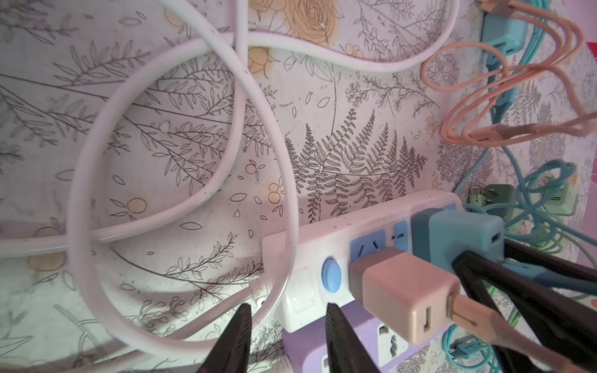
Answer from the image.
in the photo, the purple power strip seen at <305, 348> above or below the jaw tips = Below.
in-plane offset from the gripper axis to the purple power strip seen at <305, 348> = Right: 1.2 centimeters, then down: 5.4 centimeters.
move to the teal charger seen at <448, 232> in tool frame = Right: 10.8 centimeters, then up: 0.5 centimeters, then forward: 5.1 centimeters.
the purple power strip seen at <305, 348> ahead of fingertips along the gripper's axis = 1.7 centimeters.
